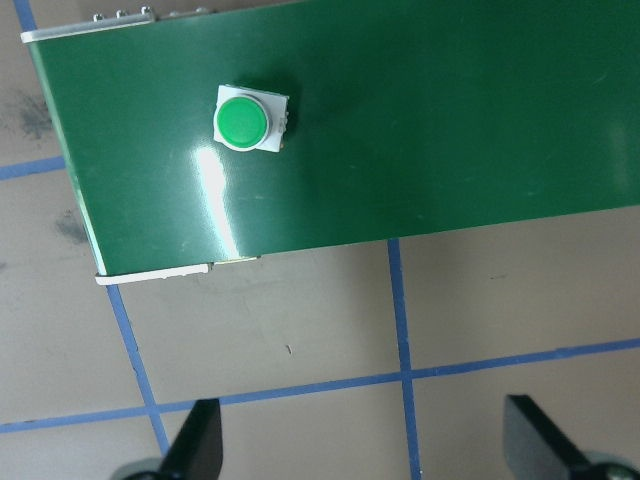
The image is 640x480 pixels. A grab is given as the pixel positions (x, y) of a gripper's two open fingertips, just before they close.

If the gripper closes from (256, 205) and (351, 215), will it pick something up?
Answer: No

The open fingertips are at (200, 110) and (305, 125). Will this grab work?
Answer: Yes

